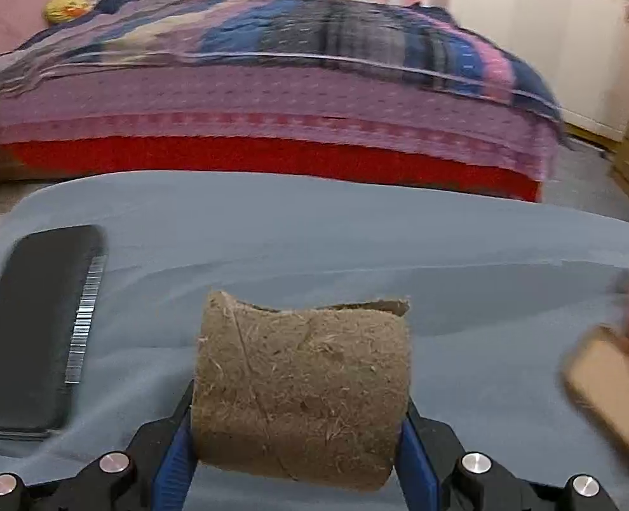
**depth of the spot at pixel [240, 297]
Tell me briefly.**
It's about 221 millimetres away.

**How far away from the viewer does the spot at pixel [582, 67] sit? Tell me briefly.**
1893 millimetres, roughly.

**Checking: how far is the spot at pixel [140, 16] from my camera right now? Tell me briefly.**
1513 millimetres.

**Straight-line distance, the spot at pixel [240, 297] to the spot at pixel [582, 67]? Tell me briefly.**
Just about 2766 millimetres.

